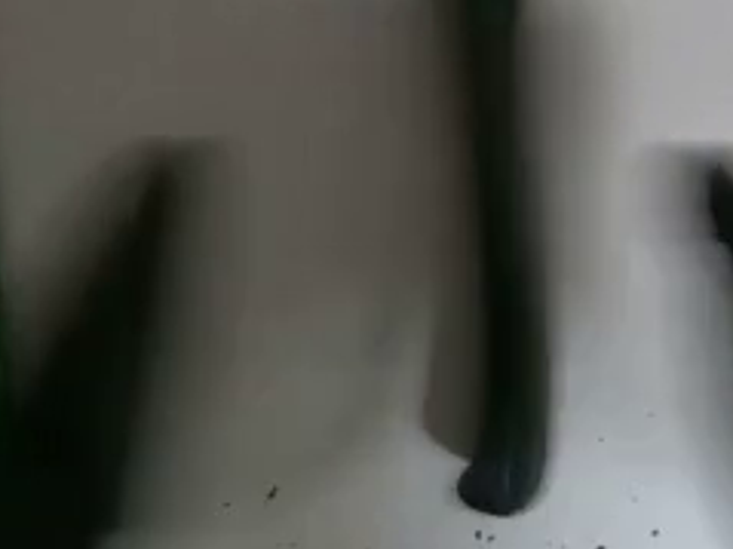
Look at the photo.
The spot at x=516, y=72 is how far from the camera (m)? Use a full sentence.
Along the camera's viewing axis, the spot at x=516, y=72 is 0.161 meters out.

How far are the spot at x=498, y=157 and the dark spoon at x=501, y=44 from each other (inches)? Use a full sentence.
Measured point to point, the spot at x=498, y=157 and the dark spoon at x=501, y=44 are 0.7 inches apart.

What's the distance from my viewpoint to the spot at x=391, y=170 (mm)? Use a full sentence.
The spot at x=391, y=170 has a depth from the camera of 164 millimeters.

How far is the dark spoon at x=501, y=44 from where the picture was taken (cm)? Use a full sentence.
The range from the camera to the dark spoon at x=501, y=44 is 16.0 centimeters.

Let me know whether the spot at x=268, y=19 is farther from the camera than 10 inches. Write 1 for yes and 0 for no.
0

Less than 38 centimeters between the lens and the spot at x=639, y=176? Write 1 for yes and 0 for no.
1

